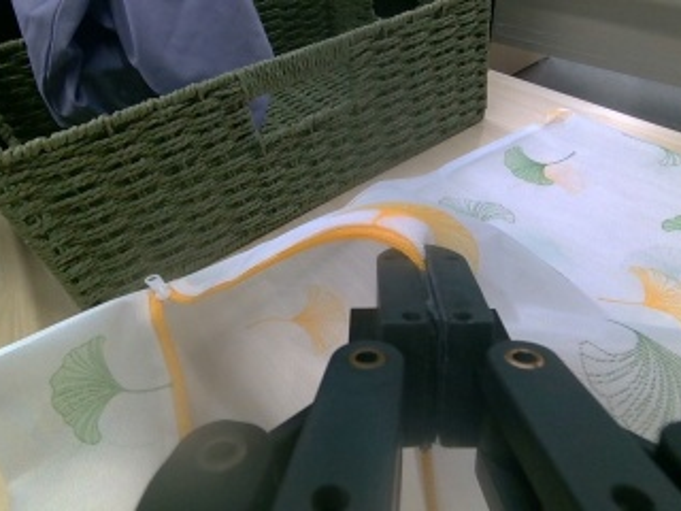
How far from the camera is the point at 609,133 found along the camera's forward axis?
388 millimetres

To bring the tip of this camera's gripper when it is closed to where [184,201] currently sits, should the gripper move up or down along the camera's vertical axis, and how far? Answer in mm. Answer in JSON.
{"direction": "up", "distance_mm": 42}

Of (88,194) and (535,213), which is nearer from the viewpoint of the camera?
(88,194)

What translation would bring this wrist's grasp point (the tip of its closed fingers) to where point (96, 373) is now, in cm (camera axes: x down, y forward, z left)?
(3.9, 7.5, 11.2)

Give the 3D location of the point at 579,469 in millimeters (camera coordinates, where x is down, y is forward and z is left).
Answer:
(24, 49, -27)

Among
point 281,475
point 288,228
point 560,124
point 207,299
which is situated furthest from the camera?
point 560,124

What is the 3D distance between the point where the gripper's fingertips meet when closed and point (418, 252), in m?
0.01

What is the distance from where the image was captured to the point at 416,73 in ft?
1.20

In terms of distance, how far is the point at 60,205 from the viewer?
274 millimetres

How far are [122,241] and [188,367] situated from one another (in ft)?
0.48

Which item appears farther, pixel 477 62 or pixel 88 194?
pixel 477 62

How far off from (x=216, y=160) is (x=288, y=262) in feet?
0.53

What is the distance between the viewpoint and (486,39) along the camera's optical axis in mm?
391

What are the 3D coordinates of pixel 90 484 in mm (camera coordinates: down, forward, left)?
(98, 206, 107)

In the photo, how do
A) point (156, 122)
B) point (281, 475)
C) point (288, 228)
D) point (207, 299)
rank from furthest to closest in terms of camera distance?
1. point (288, 228)
2. point (156, 122)
3. point (207, 299)
4. point (281, 475)

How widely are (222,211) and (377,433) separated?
292mm

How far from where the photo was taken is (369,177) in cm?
39.1

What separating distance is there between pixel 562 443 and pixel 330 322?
0.13 metres

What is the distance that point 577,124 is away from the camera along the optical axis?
0.41 m

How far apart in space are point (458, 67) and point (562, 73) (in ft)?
4.03

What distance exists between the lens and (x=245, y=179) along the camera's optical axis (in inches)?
12.94

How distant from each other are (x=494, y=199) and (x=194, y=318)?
25.0 cm

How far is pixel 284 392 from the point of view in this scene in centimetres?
18.9

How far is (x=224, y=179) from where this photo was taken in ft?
1.05

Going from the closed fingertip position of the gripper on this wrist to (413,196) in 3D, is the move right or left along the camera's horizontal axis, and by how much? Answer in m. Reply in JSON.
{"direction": "right", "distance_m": 0.042}

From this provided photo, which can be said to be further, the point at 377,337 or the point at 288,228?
the point at 288,228

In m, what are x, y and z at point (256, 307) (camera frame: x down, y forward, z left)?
(0.021, 0.186, 0.033)
